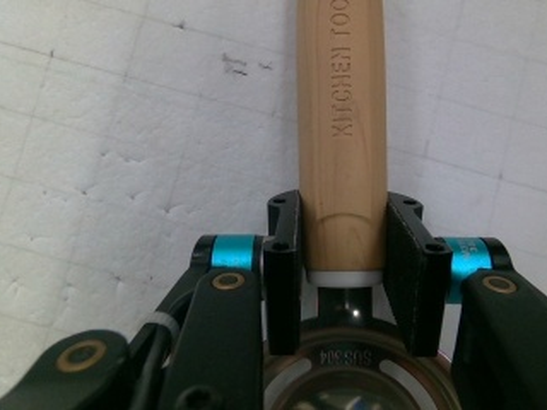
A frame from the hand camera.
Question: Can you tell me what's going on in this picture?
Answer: A black gripper with bright blue parts is closed around an engraved wooden-handled kitchen tool above a white surface marked with faint lines.

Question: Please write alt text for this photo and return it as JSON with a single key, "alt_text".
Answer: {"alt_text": "Black gripper jaws holding a kitchen tool by its light wooden handle over a white surface"}

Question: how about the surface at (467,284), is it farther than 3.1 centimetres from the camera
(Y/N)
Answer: Y

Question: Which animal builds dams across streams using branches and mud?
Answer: The beaver

